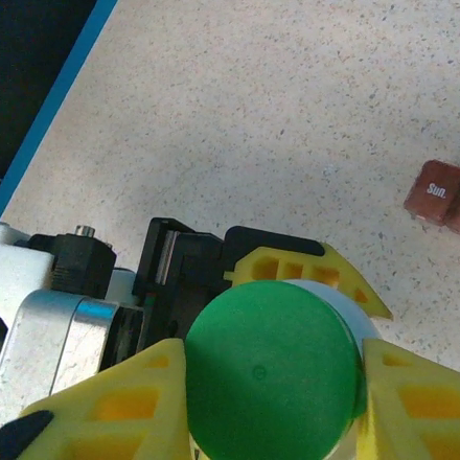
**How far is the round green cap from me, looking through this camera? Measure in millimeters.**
73 millimeters

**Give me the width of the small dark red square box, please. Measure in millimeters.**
29 millimeters

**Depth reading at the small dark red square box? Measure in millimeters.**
263 millimeters

